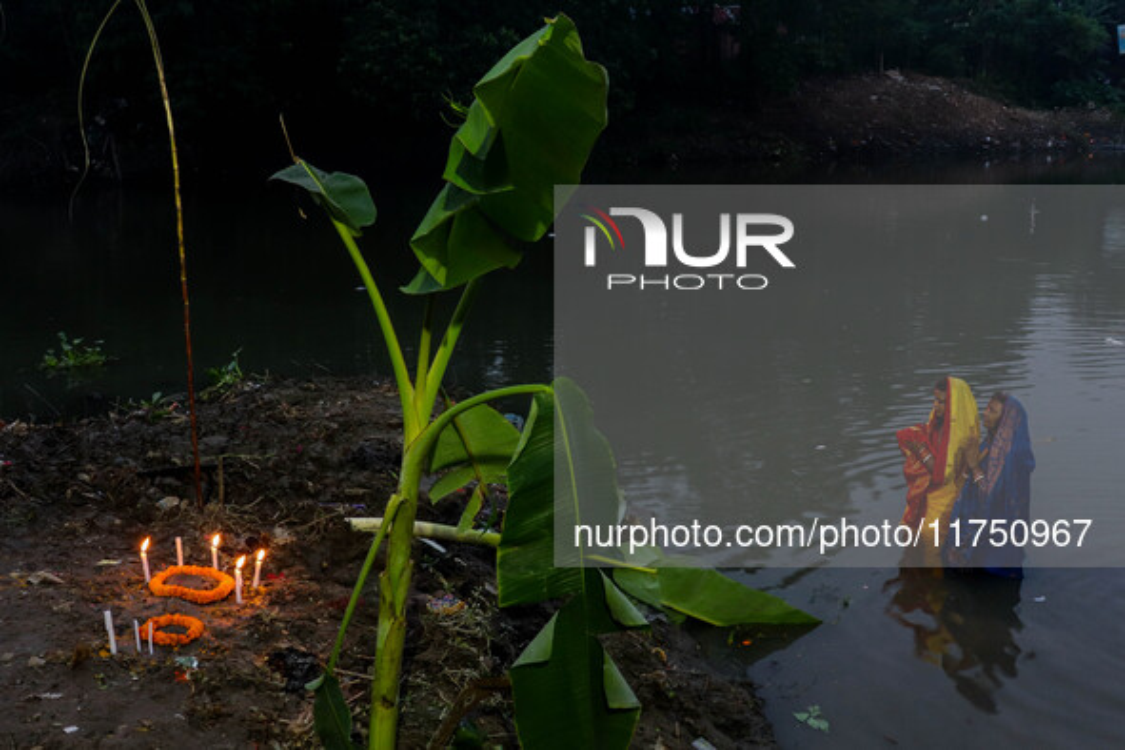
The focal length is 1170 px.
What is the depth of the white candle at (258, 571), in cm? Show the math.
Edge pixels: (262, 549), (253, 588)
True span ≈ 12.9 cm
Span in the image = sqrt((262 - 253)^2 + (588 - 549)^2) = 40 px
Distance from the camera = focal length * true span / span in the image = 1170 * 12.9 / 40 = 377.3 cm
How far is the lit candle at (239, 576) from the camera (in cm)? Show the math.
Edge pixels: (241, 555), (236, 603)
True span ≈ 15.0 cm
Span in the image = sqrt((241 - 236)^2 + (603 - 555)^2) = 48 px
Distance from the camera = focal length * true span / span in the image = 1170 * 15.0 / 48 = 365.6 cm
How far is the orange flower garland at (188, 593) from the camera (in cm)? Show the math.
Edge pixels: (151, 577), (233, 591)
True span ≈ 26.1 cm
Span in the image = sqrt((233 - 151)^2 + (591 - 577)^2) = 83 px
Distance from the camera = focal length * true span / span in the image = 1170 * 26.1 / 83 = 367.9 cm
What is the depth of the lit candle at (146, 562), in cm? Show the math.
Edge pixels: (147, 536), (146, 583)
True span ≈ 14.7 cm
Span in the image = sqrt((147 - 146)^2 + (583 - 536)^2) = 47 px
Distance from the camera = focal length * true span / span in the image = 1170 * 14.7 / 47 = 365.9 cm
